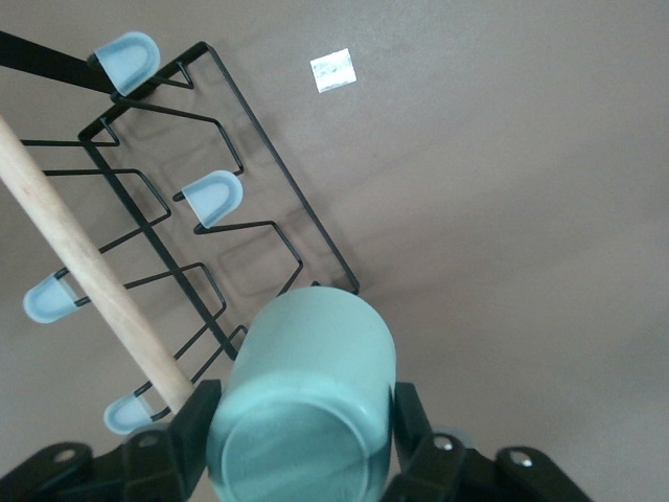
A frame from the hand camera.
What is the true 3D distance from the green cup at (303, 404) to the small white tag at (335, 71) in cm? Reply in plain English. Answer: Straight line: 25.6cm.
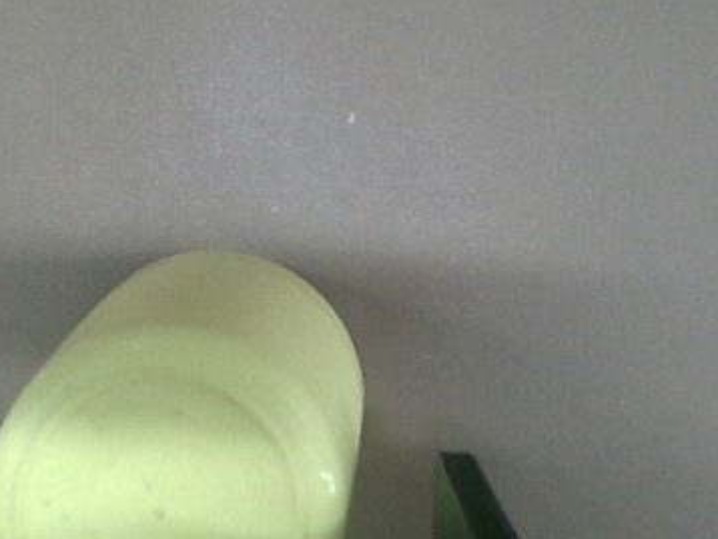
What is the true 3D distance from the surface at (257, 35) to the yellow cup at (177, 481) in cm? Reply in plain English. Answer: Straight line: 12.4cm.
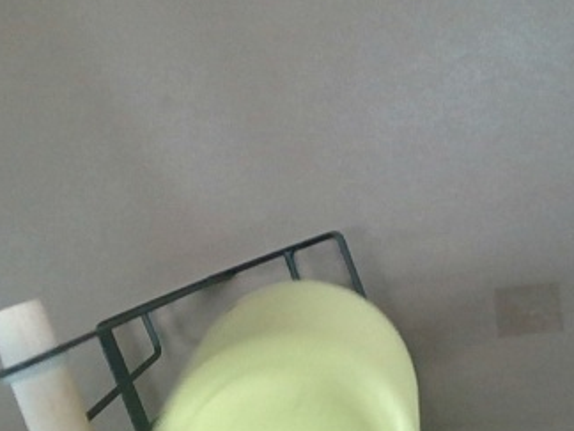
What is the true 3D distance from the rack at (232, 284) to the surface at (248, 165) in cm? Reply in plain English. Answer: Straight line: 5.9cm.
